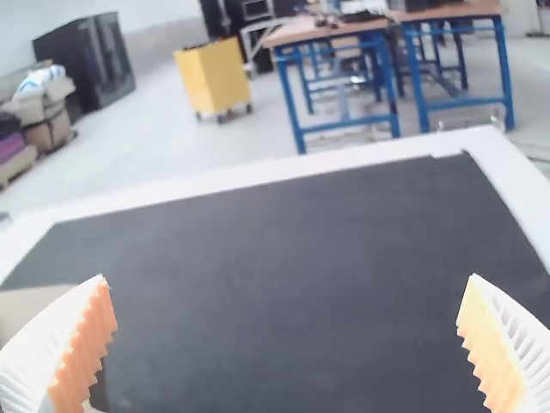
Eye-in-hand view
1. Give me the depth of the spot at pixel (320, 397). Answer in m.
about 0.443 m
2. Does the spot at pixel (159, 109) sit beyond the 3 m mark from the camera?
yes
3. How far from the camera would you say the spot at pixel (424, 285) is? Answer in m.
about 0.564 m
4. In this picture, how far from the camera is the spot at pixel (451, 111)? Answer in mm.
about 3465 mm
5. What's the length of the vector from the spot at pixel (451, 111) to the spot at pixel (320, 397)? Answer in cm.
about 344.7 cm
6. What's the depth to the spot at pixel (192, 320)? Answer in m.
about 0.611 m
